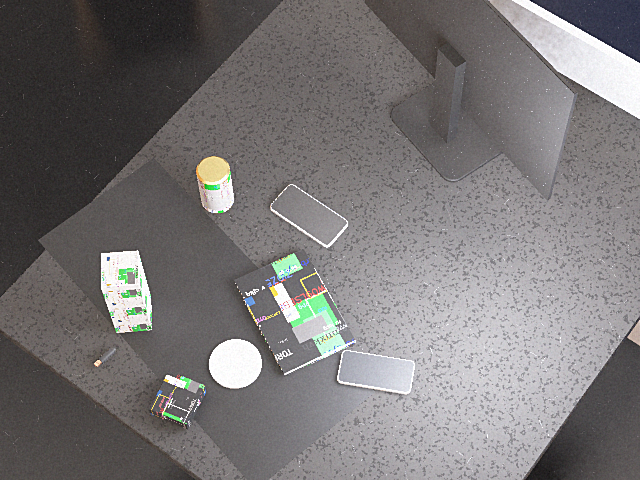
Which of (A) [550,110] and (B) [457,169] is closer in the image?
(A) [550,110]

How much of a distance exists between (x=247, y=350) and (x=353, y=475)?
0.32 meters

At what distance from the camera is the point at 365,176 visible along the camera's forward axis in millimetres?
2881

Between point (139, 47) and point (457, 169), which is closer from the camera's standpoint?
point (457, 169)

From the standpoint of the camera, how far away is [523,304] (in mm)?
2739

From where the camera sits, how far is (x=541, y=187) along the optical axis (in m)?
2.70

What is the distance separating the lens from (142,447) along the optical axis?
356.5 centimetres

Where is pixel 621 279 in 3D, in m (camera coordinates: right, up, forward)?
(0.591, -0.077, 2.762)

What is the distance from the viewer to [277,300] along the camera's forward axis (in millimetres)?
2735

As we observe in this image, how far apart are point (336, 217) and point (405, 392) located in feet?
1.31

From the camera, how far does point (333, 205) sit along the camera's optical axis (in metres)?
2.85

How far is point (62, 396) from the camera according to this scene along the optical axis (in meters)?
3.63

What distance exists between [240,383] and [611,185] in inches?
33.81

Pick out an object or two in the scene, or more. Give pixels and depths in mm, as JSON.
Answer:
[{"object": "box", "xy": [126, 291], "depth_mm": 2570}, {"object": "phone", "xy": [376, 372], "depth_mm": 2667}]

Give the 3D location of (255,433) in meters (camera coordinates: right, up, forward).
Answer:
(-0.120, -0.360, 2.622)

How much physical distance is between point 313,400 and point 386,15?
2.651 ft

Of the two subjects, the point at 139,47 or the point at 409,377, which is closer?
the point at 409,377

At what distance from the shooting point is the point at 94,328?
8.954 ft
